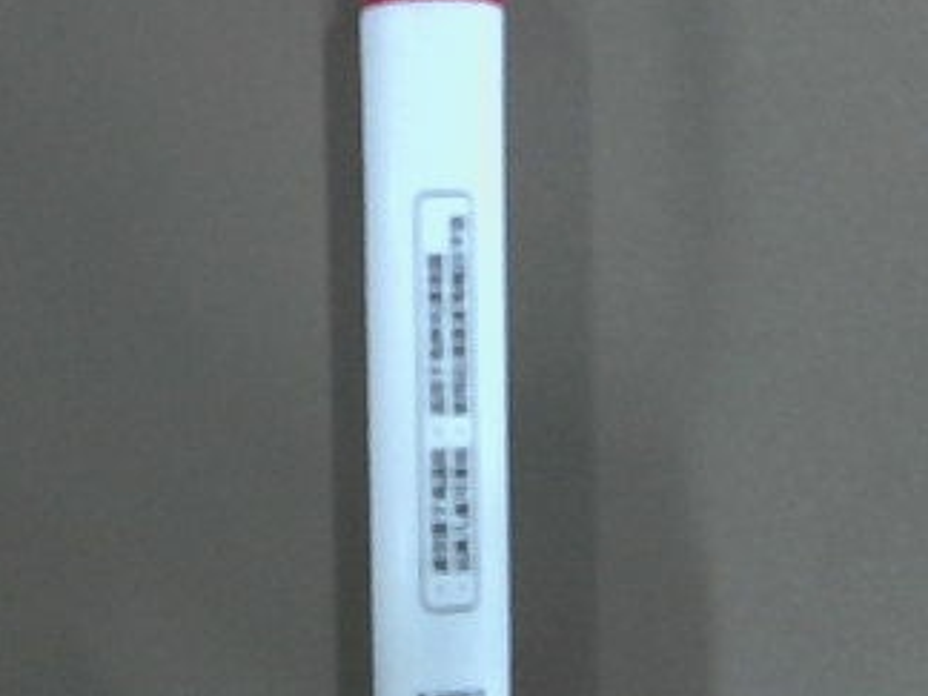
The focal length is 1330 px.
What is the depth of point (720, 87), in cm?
15.3
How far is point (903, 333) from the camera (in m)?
0.154
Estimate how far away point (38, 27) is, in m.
0.151
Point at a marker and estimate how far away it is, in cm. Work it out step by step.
Pixel: (433, 190)
Opposite edges: (372, 437), (506, 436)
Size in the image = √((506 − 372)² + (437 − 436)²) = 134 px
True size ≈ 1.4 cm
Depth = focal length × true size / size in the image = 1330 × 1.4 / 134 = 13.9 cm
